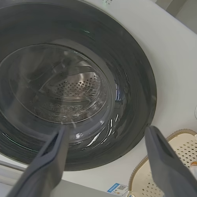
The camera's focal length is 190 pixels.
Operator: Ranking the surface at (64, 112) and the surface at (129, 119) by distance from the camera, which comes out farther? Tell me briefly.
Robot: The surface at (64, 112) is more distant.
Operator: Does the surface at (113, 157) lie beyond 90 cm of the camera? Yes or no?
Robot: No.
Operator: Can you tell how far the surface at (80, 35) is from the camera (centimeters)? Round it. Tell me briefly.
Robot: 36 cm, roughly.
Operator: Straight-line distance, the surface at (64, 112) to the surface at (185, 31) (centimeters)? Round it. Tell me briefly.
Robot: About 36 cm, straight-line.
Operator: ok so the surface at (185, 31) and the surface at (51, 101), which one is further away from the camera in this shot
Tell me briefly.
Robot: It would be the surface at (51, 101).
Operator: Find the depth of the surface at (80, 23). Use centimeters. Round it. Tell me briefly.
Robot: Roughly 34 cm from the viewpoint.
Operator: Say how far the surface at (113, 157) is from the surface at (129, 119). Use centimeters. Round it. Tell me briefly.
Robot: It's about 14 cm.
